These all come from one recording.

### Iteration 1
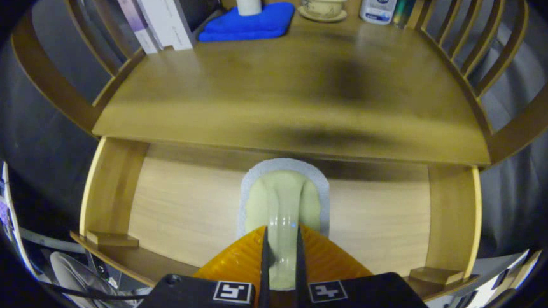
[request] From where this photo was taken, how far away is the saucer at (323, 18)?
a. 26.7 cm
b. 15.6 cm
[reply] a. 26.7 cm
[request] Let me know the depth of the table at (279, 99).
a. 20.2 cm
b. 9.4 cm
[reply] a. 20.2 cm

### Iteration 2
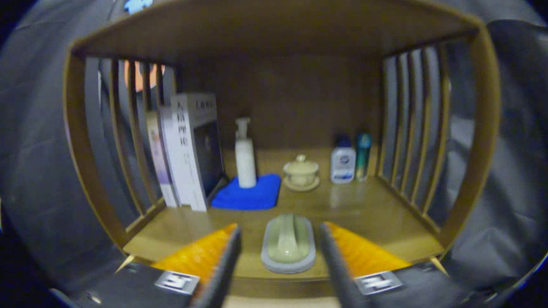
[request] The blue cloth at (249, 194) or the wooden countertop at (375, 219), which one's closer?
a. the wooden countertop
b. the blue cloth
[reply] a. the wooden countertop
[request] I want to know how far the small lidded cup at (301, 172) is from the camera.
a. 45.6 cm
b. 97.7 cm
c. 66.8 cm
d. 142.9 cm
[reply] a. 45.6 cm
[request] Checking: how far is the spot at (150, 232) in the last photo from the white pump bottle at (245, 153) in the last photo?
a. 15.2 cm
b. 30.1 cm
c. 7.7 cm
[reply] b. 30.1 cm
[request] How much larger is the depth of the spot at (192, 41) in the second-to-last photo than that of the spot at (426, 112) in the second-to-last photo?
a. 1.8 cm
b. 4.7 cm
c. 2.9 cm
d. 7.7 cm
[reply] d. 7.7 cm
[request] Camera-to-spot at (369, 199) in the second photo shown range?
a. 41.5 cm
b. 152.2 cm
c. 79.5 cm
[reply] a. 41.5 cm
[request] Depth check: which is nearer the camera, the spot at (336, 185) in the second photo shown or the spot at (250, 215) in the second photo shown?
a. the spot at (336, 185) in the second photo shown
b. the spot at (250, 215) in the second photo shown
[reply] b. the spot at (250, 215) in the second photo shown
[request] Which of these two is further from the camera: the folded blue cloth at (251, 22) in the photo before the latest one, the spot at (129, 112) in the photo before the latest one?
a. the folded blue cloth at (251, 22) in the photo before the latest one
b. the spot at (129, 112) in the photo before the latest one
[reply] a. the folded blue cloth at (251, 22) in the photo before the latest one
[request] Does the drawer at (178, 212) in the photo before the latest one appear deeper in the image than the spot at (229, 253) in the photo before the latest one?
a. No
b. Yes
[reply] b. Yes
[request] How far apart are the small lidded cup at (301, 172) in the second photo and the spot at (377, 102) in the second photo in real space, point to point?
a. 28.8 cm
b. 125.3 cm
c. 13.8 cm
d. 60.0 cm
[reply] a. 28.8 cm
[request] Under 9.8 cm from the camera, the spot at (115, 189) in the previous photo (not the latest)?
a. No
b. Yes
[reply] a. No
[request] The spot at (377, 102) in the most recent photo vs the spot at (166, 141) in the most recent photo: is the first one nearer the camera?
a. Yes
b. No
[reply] b. No
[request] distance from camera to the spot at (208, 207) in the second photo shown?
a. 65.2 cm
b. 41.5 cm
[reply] b. 41.5 cm
